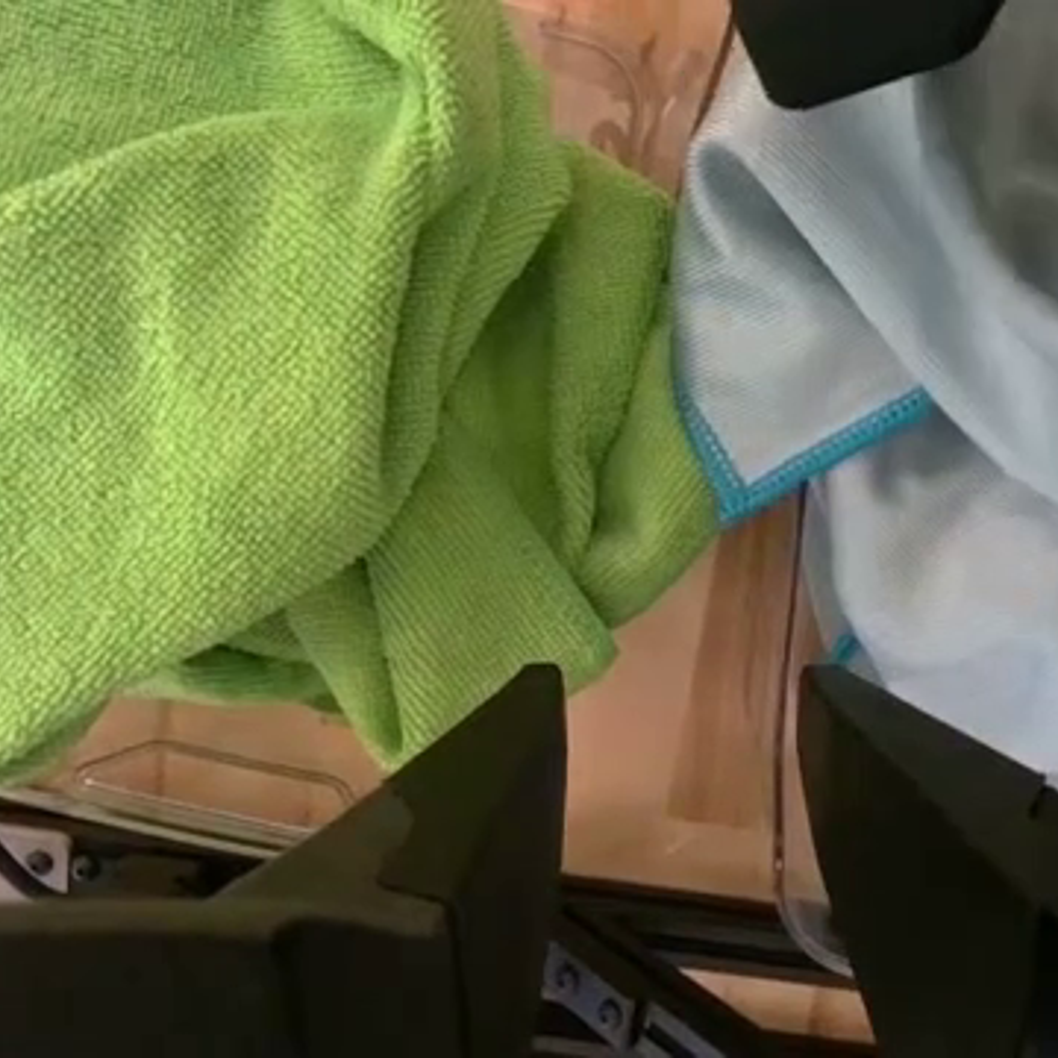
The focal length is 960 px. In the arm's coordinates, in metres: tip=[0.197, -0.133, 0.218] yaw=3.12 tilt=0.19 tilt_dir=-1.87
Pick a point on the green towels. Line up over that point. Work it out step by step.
Green towels: pixel (210, 351)
Where the gripper would land: (615, 535)
Gap right in the image ≈ -0.077 m
Gap up in the image ≈ 0.043 m
Image right, in the arm's axes = (cos(yaw), sin(yaw)) = (cos(3.12), sin(3.12)) = (-1.000, 0.022)
Image up, in the arm's axes = (-sin(yaw), cos(yaw)) = (-0.022, -1.000)
Move = gap right · image right + gap up · image up = -0.077 · (-1.000, 0.022) + 0.043 · (-0.022, -1.000) = (0.076, -0.045) m
Target = tip + move = (0.197, -0.133) + (0.076, -0.045) = (0.273, -0.178) m
Length of the move = √(0.076² + (-0.045)²) = 0.088 m
Lined up before moving (within 0.02 m)? 0.088 ≥ 0.02, so no
